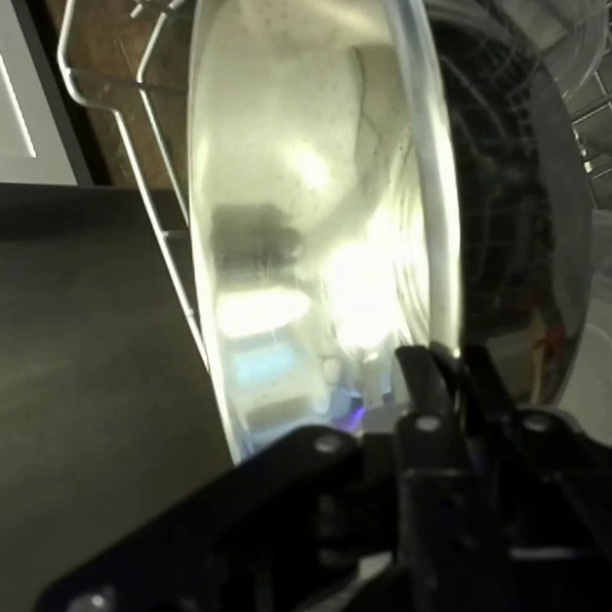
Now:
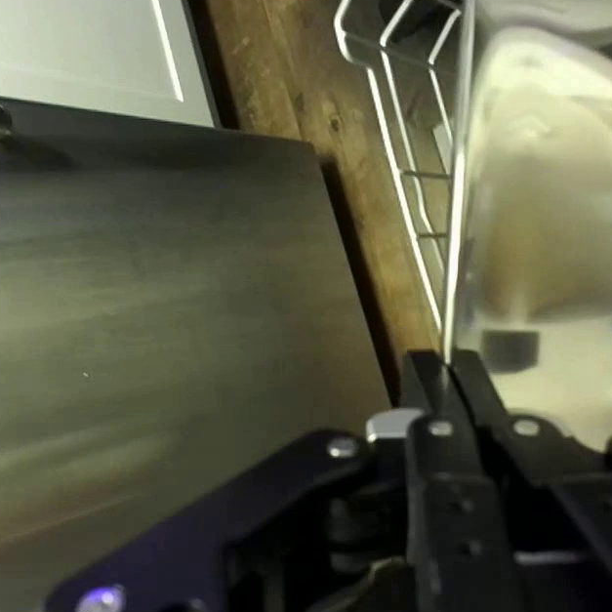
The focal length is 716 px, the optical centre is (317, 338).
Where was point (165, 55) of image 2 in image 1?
[10, 111]
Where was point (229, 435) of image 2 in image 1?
[87, 536]
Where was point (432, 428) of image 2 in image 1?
on the gripper
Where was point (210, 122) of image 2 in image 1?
[70, 178]
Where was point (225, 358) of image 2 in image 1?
[79, 446]
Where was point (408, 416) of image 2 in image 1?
on the gripper
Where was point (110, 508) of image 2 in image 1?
out of view
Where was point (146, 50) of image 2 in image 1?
out of view
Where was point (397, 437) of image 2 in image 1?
on the gripper
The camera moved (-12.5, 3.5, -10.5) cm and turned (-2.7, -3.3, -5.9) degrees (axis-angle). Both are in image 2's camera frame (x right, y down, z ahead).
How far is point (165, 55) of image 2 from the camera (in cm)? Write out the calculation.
Same point in image 1: (10, 111)
Lens distortion: small
Without the rotation = (10, 111) rotated by (2.7, 3.3, 5.9) degrees = (79, 50)
Disparity in x = 79 - 165 = -86 px
Pixels from centre = 79 - 317 = -238 px
Depth = (focal length * move right - pixels from centre * move ahead) / disparity = (716 * (-12.5) - (-238) * (-10.5)) / (-86) = (-8950 - 2499) / (-86) = -11449 / (-86) = 133.1 cm
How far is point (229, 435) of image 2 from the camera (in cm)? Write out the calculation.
Same point in image 1: (87, 536)
Lens distortion: small
Without the rotation = (87, 536) rotated by (2.7, 3.3, 5.9) degrees = (117, 475)
Disparity in x = 117 - 229 = -112 px
Pixels from centre = 117 - 317 = -200 px
Depth = (focal length * move right - pixels from centre * move ahead) / disparity = (716 * (-12.5) - (-200) * (-10.5)) / (-112) = (-8950 - 2100) / (-112) = -11050 / (-112) = 98.7 cm
